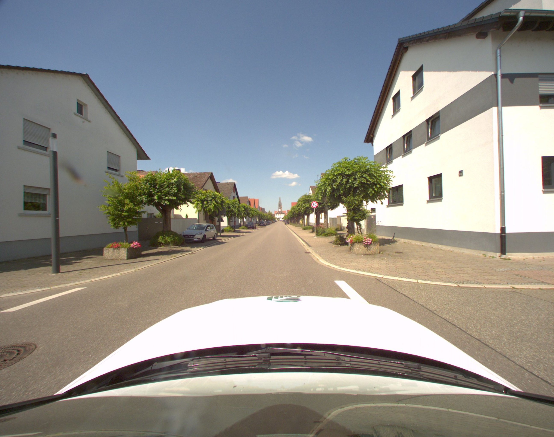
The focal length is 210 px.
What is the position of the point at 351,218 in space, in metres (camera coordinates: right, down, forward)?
(3.23, 0.07, 9.48)

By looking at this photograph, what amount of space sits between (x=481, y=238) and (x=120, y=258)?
47.5 feet

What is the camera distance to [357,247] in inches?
355

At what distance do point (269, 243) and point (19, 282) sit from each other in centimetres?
1115

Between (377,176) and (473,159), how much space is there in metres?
3.50

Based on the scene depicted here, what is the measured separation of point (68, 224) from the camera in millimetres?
10533

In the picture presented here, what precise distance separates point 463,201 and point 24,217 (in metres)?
18.1

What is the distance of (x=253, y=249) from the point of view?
1155 cm

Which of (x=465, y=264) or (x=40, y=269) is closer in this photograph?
(x=465, y=264)

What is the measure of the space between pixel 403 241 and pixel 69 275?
15.1 meters

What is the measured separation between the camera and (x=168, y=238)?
42.8 feet

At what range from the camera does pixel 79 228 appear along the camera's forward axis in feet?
36.4

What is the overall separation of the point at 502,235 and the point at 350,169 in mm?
5890

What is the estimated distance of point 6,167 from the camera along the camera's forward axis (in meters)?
8.20

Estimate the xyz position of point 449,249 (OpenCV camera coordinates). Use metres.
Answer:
(7.26, 1.39, 8.90)

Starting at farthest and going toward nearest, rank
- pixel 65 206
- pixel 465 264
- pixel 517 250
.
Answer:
pixel 65 206, pixel 517 250, pixel 465 264

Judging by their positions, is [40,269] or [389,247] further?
[389,247]

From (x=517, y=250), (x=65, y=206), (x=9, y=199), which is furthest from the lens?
(x=65, y=206)

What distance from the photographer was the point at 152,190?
12085 mm

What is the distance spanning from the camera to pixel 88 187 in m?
11.7

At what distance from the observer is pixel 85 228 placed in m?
11.4

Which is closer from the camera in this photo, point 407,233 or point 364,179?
point 364,179

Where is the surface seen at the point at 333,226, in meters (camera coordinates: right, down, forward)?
(7.12, 1.29, 27.97)
